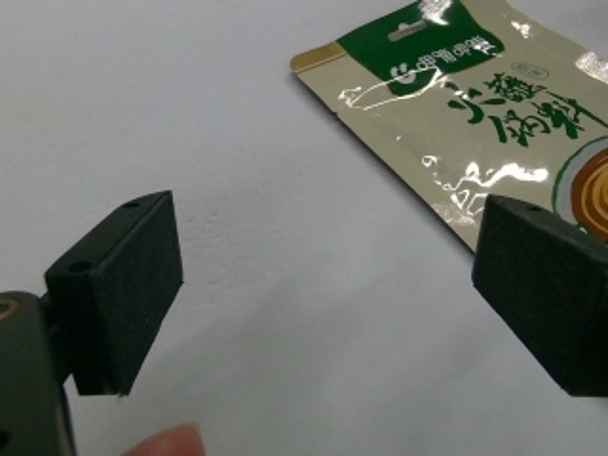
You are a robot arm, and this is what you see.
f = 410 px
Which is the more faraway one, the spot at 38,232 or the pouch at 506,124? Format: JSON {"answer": "pouch at 506,124"}
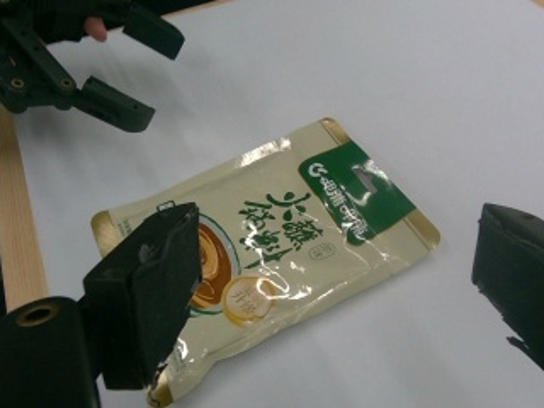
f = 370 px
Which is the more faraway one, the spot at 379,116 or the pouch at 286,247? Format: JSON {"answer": "spot at 379,116"}
